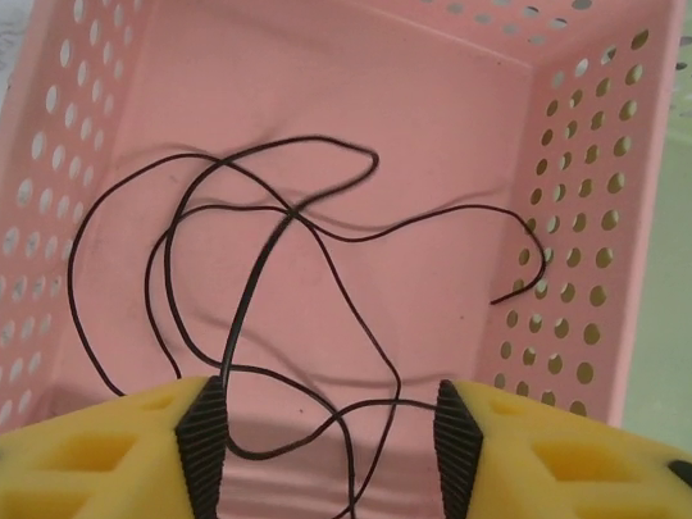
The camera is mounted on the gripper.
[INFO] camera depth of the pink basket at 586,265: 201mm
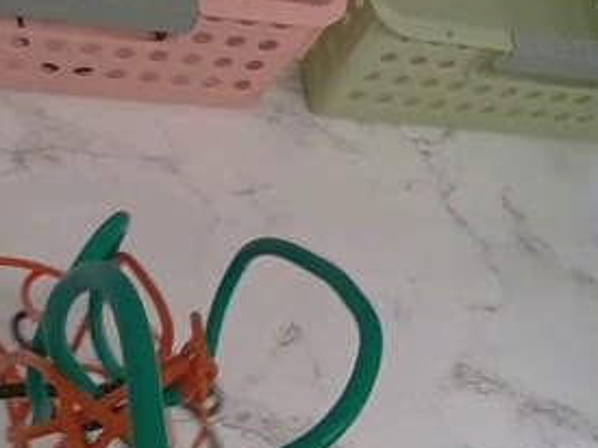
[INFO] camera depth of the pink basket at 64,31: 334mm
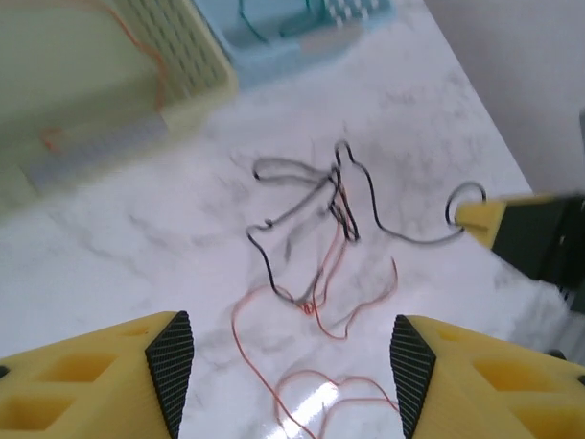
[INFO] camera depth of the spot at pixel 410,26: 519mm
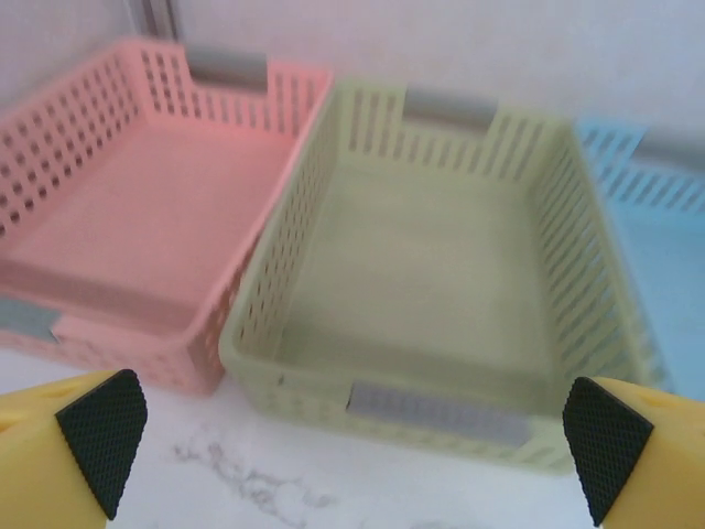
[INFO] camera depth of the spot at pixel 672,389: 205mm
